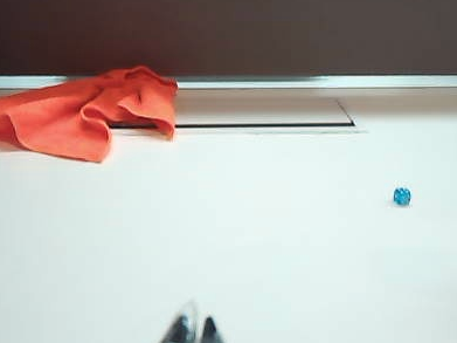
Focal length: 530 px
How much lateral travel brings the tool tip in line with the blue die?
Answer: Right by 5.7 inches.
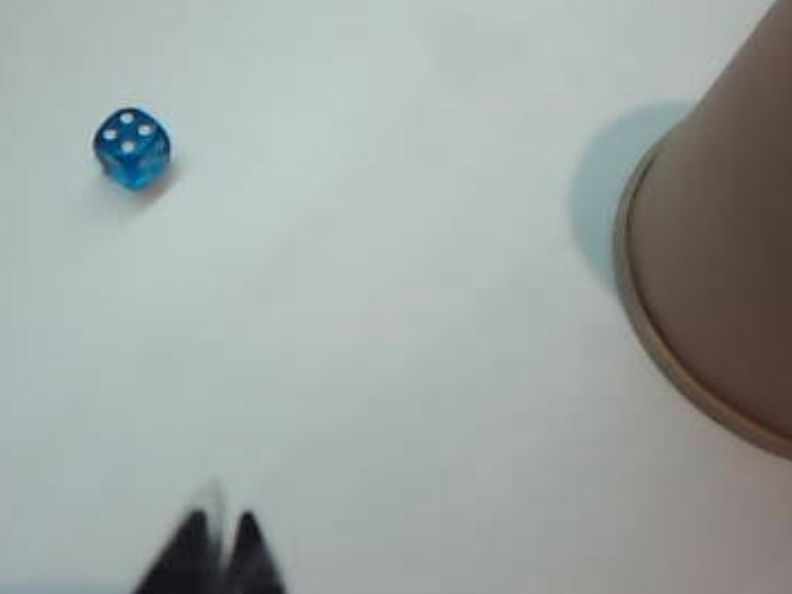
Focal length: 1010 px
How much lateral travel brings the tool tip in line with the blue die?
Answer: Left by 1.1 inches.
